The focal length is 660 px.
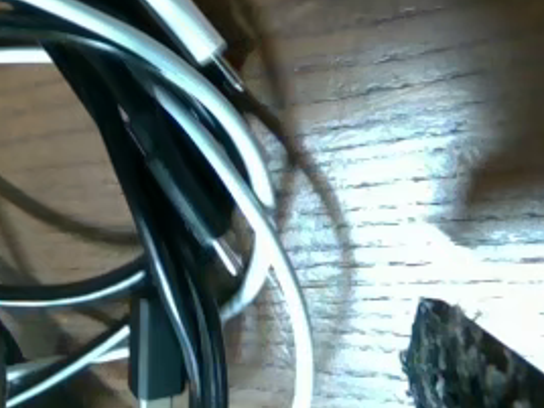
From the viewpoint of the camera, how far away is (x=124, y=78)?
4.02 inches

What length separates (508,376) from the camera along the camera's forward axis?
79mm

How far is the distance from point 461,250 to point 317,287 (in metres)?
0.03

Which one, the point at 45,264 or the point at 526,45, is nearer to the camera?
the point at 526,45

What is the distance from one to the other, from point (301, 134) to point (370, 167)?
0.042 ft

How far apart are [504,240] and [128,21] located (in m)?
0.07

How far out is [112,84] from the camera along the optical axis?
0.10 m

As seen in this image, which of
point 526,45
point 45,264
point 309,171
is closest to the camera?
point 526,45

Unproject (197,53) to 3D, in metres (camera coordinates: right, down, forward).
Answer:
(-0.012, -0.024, 0.101)

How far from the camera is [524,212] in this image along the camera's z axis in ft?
0.35

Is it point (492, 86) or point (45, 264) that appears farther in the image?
point (45, 264)

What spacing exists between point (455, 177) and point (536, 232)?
15mm

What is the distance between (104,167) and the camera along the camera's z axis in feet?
0.43

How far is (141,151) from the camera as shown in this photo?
10.7 centimetres

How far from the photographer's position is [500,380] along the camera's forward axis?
7.8 centimetres

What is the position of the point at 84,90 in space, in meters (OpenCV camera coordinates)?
(-0.031, -0.019, 0.105)

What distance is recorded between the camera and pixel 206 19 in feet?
0.34

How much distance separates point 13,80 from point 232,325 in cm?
6.8

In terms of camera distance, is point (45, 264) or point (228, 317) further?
point (45, 264)

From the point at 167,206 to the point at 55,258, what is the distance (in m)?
0.05

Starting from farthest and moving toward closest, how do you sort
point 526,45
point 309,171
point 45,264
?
1. point 45,264
2. point 309,171
3. point 526,45

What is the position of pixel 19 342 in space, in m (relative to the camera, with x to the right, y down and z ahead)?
(-0.065, 0.035, 0.166)

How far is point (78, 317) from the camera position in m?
0.15
